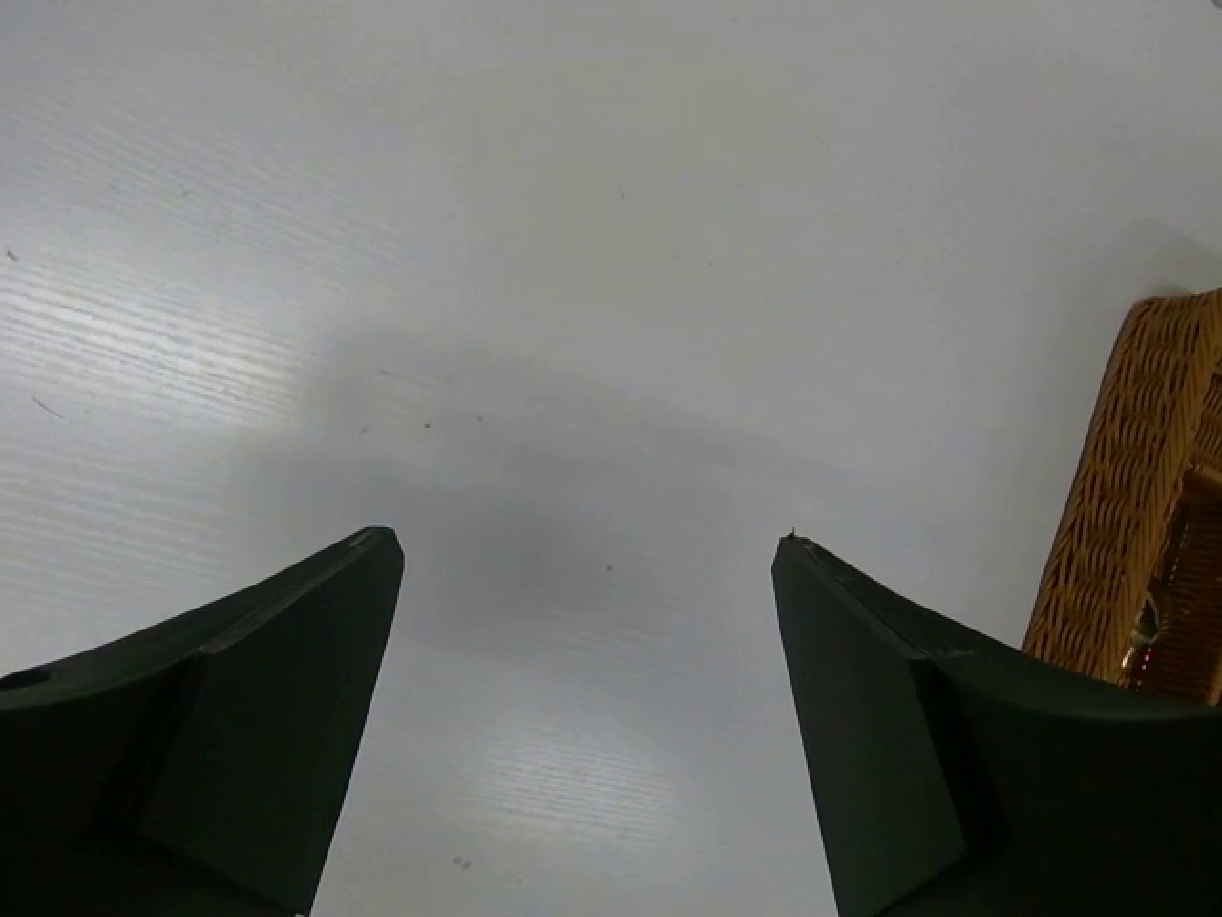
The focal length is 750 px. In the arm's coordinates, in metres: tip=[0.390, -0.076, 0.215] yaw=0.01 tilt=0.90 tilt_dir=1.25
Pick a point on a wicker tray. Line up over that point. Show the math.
Wicker tray: at (1138, 535)
Spot straight below the gripper: (427, 482)
Error right in the image: about 0.390 m
Error up in the image: about -0.034 m
Image right, in the arm's axes = (cos(yaw), sin(yaw)) = (cos(0.01), sin(0.01)) = (1.000, 0.010)
Image up, in the arm's axes = (-sin(yaw), cos(yaw)) = (-0.010, 1.000)
Move = error right * image right + error up * image up = 0.390 * (1.000, 0.010) + (-0.034) * (-0.010, 1.000) = (0.390, -0.030) m
Goal = tip + move = (0.390, -0.076) + (0.390, -0.030) = (0.780, -0.106) m
Length of the move = sqrt(0.390^2 + (-0.030)^2) = 0.391 m
Lined up before the move (within 0.02 m)? 0.391 >= 0.02, so no
